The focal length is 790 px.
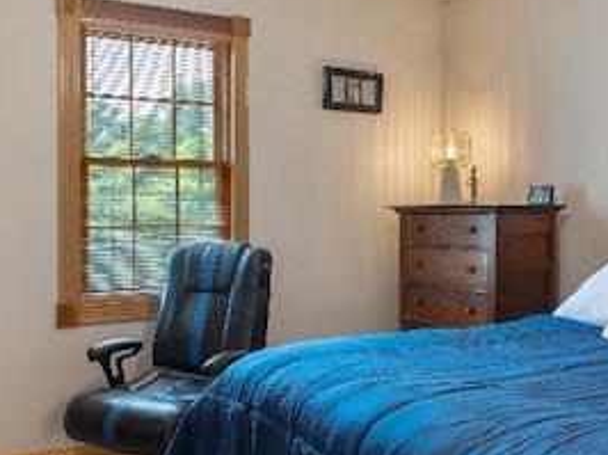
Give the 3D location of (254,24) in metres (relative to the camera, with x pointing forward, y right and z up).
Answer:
(4.25, -0.26, 1.08)

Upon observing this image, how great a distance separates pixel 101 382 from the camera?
152 inches

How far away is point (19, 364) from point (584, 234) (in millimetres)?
2824

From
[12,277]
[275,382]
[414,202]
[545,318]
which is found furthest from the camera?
[414,202]

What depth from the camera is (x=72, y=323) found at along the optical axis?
3.80 metres

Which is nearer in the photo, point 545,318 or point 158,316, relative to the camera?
point 545,318

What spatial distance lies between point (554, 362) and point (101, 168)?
99.9 inches

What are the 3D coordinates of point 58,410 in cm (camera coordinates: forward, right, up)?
(376, -117, -88)

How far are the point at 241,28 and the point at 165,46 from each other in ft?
1.35

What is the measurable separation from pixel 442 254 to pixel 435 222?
18cm

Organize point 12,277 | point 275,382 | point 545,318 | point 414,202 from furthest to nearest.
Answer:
point 414,202 > point 12,277 > point 545,318 > point 275,382

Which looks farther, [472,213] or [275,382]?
[472,213]

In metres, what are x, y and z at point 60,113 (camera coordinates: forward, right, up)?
(3.78, -1.15, 0.54)

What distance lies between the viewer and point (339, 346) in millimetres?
2297

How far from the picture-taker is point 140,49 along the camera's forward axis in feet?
13.2

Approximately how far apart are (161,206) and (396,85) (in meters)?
1.60

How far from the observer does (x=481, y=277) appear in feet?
12.5

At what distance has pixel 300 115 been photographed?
438cm

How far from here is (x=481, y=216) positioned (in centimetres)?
381

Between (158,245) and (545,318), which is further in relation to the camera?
(158,245)

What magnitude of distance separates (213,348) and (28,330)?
0.92 meters

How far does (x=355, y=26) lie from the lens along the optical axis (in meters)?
4.55

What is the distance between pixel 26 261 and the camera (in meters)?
3.71
